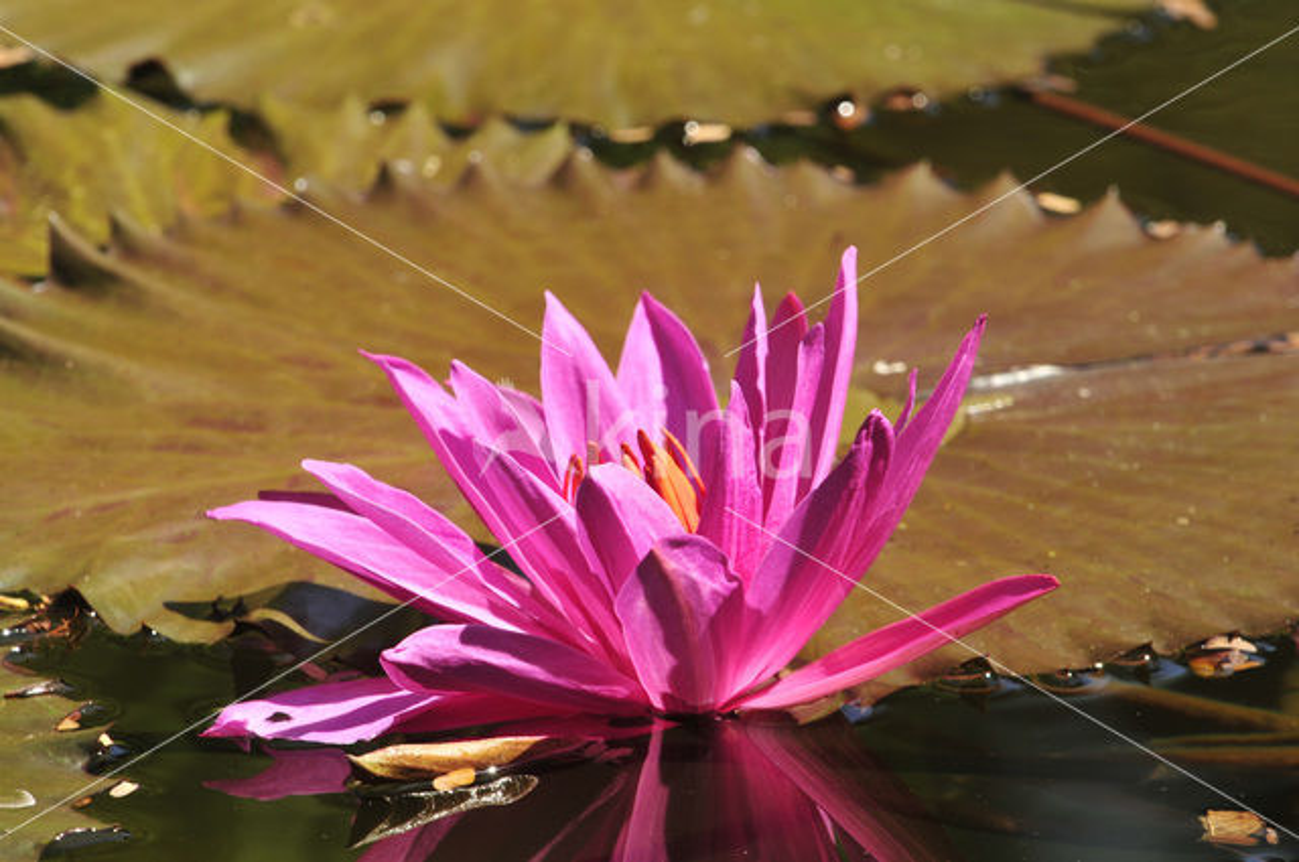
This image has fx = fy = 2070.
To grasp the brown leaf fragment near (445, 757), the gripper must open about 0.8 centimetres.
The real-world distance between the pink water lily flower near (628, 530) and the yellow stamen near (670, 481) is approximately 2.7 centimetres.
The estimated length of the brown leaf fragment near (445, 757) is 3.6 centimetres.
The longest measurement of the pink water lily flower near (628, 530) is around 14.7 centimetres.
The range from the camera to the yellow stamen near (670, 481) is 39.9 centimetres.
